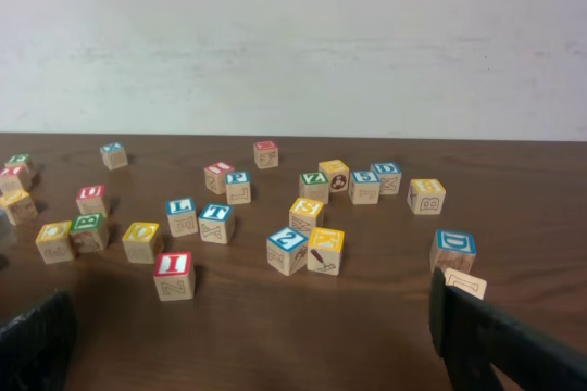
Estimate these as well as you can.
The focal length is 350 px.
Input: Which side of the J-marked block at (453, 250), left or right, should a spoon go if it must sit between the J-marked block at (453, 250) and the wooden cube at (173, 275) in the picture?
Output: Left.
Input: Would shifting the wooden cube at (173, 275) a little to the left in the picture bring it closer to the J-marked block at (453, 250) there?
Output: No.
